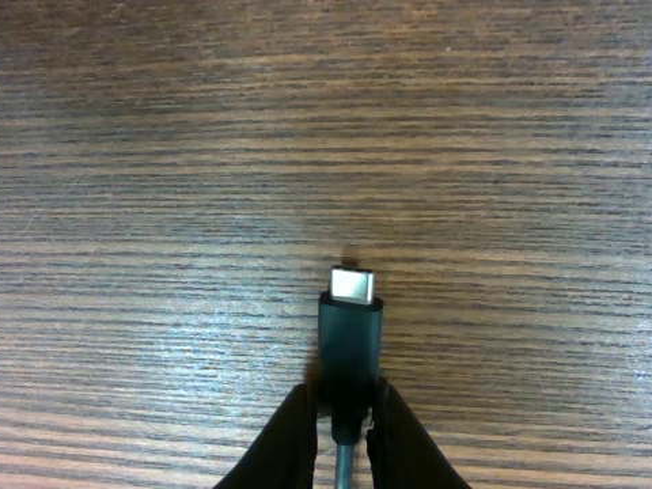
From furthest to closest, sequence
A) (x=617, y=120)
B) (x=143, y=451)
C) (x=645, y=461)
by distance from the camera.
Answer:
(x=143, y=451)
(x=645, y=461)
(x=617, y=120)

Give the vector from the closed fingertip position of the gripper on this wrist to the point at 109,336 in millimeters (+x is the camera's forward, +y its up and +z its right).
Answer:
(6, 14, -53)

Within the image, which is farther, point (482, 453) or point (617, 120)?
point (482, 453)

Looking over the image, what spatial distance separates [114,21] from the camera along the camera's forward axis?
76mm

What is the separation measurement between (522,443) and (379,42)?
0.087 metres

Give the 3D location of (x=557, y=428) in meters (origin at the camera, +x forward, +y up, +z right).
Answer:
(0.092, -0.040, 0.050)

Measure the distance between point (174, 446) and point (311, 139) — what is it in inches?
3.29

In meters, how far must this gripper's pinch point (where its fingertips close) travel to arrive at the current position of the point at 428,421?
0.019

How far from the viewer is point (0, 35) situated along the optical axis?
81mm

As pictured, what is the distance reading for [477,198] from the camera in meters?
0.077

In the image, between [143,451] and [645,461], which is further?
[143,451]

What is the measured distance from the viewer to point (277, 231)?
0.281 ft

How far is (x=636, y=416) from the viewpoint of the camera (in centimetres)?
8.8

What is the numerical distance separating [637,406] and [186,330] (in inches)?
3.78

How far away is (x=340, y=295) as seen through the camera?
0.283 ft

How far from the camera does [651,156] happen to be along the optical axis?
0.230ft

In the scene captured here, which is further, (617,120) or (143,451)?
(143,451)

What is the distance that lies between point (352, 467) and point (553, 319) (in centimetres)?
5.8

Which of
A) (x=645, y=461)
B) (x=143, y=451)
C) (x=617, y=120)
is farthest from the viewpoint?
(x=143, y=451)

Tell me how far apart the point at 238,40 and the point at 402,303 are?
5.6cm

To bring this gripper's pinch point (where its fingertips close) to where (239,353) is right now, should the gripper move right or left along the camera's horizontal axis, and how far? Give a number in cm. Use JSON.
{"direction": "left", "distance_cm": 2.3}

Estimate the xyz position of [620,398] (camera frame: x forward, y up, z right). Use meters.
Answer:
(0.087, -0.032, 0.060)

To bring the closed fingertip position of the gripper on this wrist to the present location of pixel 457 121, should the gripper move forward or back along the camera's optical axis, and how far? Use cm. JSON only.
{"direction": "back", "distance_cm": 2.1}

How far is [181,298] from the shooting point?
94mm

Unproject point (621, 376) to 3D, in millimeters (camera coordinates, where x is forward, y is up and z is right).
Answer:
(85, -27, 59)

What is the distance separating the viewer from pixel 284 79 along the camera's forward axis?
7.5 centimetres
